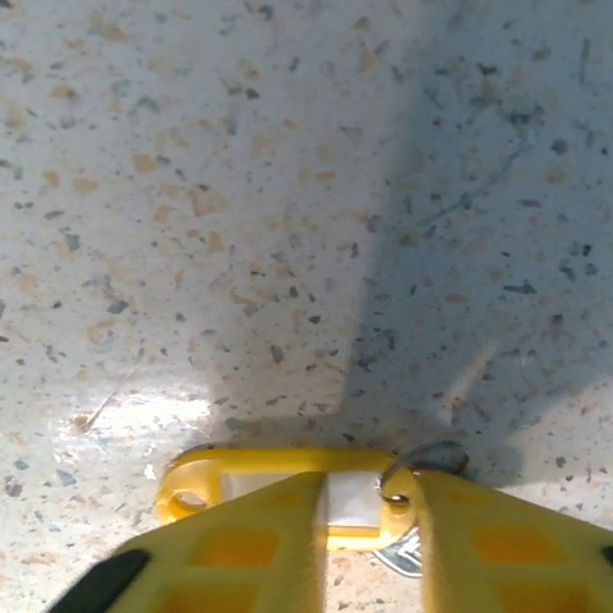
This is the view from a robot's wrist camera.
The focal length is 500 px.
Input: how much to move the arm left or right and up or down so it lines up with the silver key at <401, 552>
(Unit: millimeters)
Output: Right 6 mm, down 17 mm
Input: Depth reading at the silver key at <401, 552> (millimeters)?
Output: 101 mm
